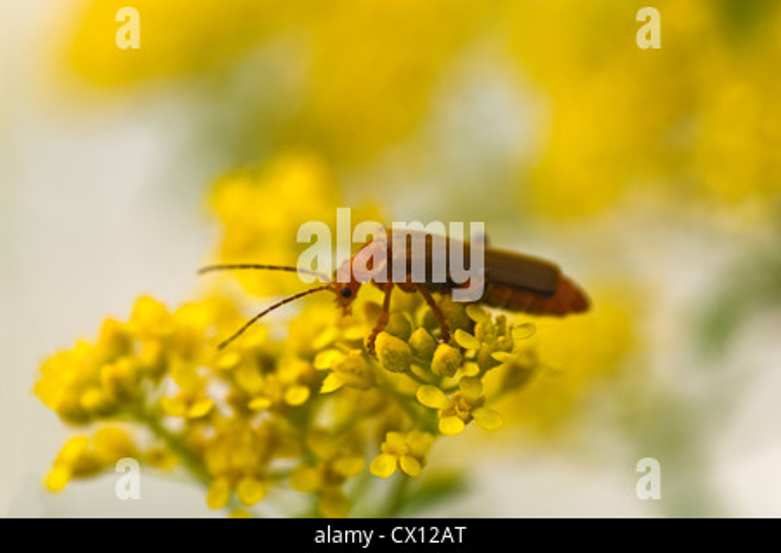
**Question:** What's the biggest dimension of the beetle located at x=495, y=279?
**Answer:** 1.4 cm.

